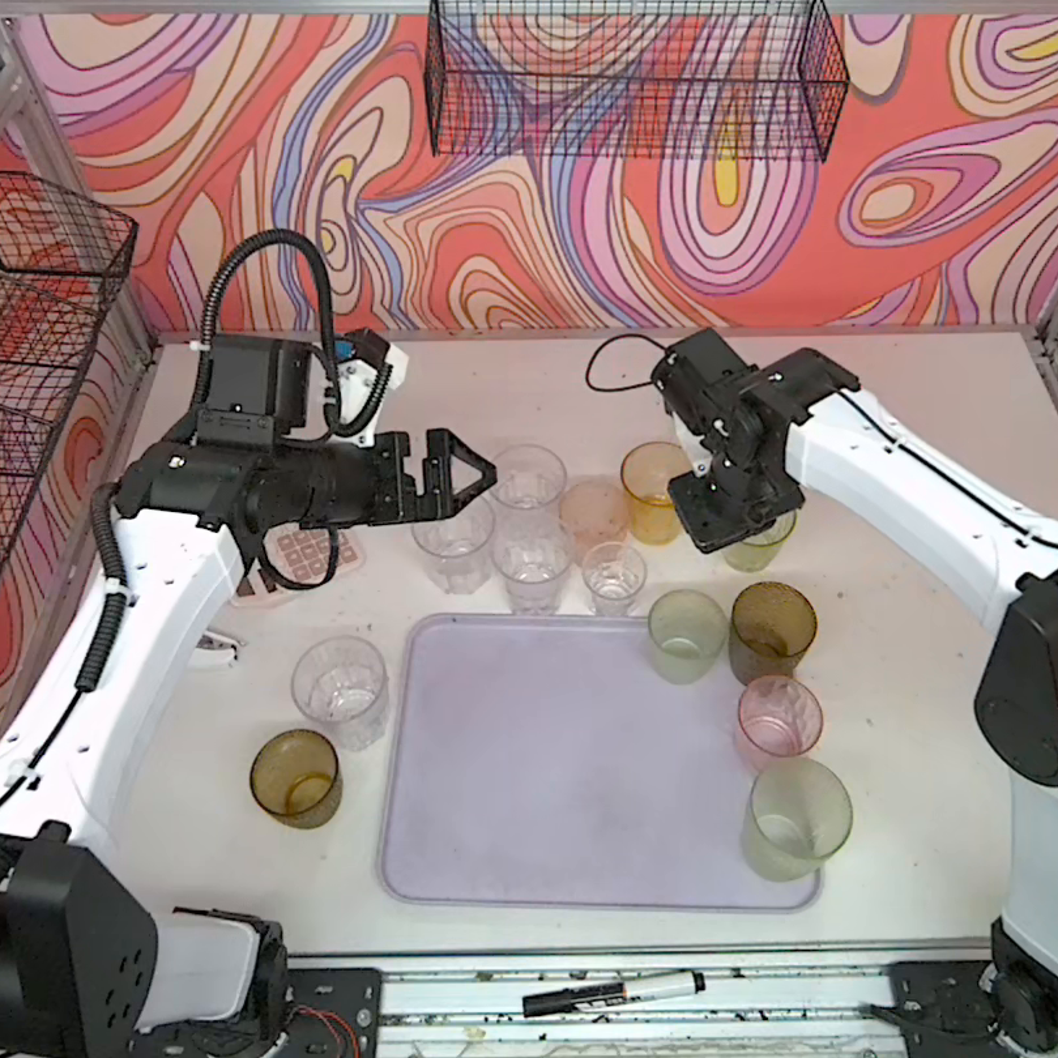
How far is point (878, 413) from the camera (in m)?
0.616
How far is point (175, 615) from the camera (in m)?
0.498
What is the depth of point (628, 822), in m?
0.852
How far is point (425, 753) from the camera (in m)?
0.897
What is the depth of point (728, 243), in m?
1.166
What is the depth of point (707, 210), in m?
1.141
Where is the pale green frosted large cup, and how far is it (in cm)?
(798, 813), 83.7 cm
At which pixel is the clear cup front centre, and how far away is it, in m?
(532, 551), 1.005 m
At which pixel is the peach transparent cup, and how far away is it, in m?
(593, 511), 1.006 m
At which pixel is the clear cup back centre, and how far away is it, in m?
(528, 478), 1.048 m
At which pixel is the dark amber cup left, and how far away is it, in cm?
(297, 777), 85.7 cm
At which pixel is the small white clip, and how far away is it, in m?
(218, 652), 0.935 m
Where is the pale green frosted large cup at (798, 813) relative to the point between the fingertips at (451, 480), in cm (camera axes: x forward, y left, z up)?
5.3, -29.8, -29.4
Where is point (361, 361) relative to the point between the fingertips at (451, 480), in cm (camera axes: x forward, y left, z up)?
-7.5, 5.8, 9.2
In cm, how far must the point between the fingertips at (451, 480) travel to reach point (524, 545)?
23.1
